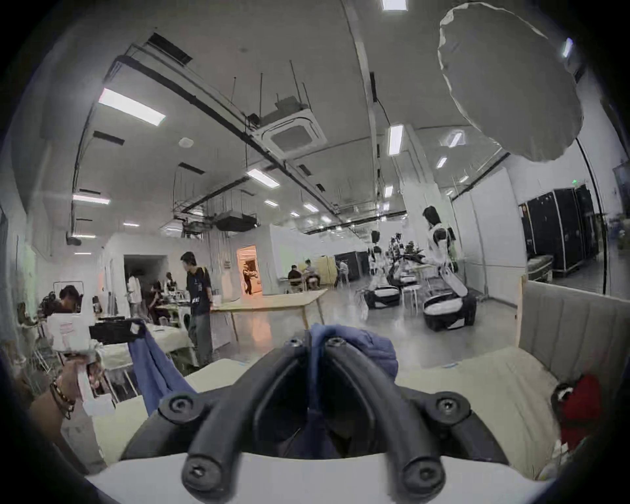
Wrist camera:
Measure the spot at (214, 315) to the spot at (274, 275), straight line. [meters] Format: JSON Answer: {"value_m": 4.748}
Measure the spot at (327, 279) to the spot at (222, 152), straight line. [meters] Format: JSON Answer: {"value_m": 6.395}
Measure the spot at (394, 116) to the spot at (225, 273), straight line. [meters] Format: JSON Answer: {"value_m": 8.818}
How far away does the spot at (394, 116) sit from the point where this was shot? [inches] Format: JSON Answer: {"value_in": 173.3}
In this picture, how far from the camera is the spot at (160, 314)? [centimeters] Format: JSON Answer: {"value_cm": 288.7}
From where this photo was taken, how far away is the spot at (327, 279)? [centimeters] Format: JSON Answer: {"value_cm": 802.5}
